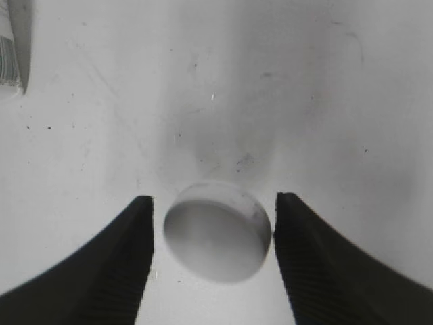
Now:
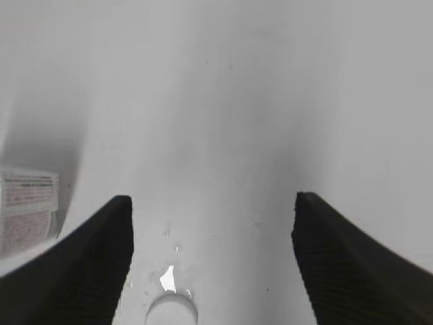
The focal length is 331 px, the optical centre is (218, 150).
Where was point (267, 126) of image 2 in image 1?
out of view
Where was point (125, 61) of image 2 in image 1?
out of view
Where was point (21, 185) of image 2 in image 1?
out of view
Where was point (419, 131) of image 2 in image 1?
out of view
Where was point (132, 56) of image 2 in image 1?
out of view
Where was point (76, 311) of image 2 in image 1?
on the gripper
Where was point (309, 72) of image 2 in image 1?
out of view
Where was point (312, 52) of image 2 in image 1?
out of view
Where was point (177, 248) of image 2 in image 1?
[214, 94]
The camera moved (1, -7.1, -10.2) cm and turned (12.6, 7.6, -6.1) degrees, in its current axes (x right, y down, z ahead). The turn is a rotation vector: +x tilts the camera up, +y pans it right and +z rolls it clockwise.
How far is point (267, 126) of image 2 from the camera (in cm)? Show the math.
Match in image 1: out of view, so can't triangulate
Estimated depth ~ 27.6 cm
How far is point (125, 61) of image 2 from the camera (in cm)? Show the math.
Match in image 1: out of view, so can't triangulate
Estimated depth ~ 27.2 cm
